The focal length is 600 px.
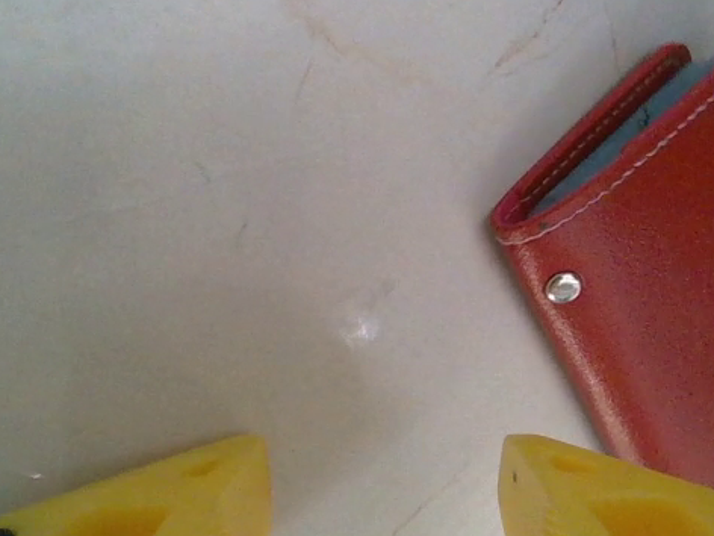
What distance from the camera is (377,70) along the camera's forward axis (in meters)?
0.095

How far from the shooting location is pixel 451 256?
110 mm

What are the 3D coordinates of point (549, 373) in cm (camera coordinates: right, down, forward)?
(4.3, 2.3, 13.1)

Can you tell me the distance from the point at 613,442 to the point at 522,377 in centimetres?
2.7

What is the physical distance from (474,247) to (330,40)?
0.153 feet

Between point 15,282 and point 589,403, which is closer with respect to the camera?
point 15,282

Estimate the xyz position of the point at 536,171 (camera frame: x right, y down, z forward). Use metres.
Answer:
(0.035, -0.019, 0.116)

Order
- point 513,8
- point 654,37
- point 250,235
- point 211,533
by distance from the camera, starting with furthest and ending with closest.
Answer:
point 654,37, point 513,8, point 250,235, point 211,533

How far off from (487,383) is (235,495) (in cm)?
6.1

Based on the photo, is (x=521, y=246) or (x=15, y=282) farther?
(x=521, y=246)

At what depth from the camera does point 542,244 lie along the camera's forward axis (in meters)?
0.105

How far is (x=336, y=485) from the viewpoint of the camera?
0.342 ft

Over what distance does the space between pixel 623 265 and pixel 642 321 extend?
0.55 inches

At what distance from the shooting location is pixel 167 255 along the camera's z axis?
83 millimetres

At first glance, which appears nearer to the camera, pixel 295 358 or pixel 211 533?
pixel 211 533

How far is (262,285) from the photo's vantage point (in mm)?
91

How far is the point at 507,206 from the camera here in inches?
4.42

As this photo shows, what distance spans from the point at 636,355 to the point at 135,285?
9.5cm

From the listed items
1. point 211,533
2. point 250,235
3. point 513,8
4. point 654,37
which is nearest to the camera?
point 211,533

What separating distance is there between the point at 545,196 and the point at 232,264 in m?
0.064

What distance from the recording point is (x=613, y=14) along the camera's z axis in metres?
0.124

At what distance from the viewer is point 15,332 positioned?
0.074m

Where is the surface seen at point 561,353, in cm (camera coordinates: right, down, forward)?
(4.2, 1.8, 12.2)
